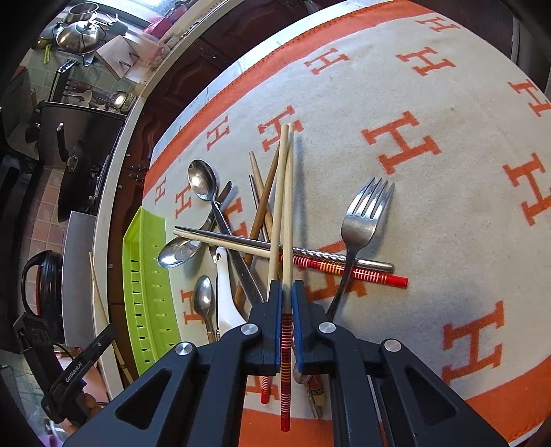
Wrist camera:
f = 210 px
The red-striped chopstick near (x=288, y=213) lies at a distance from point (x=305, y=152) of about sixty-seven millimetres.
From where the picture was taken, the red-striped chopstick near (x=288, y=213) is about one hundred thirty-nine millimetres away.
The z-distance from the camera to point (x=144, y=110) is six hundred two millimetres.
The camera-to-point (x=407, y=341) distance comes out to one hundred four millimetres.
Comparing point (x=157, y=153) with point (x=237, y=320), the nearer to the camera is point (x=237, y=320).
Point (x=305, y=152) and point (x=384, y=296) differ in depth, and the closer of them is point (x=384, y=296).
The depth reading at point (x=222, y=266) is one hundred ninety-three millimetres.
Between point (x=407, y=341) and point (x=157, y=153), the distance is five hundred eighty-five millimetres.
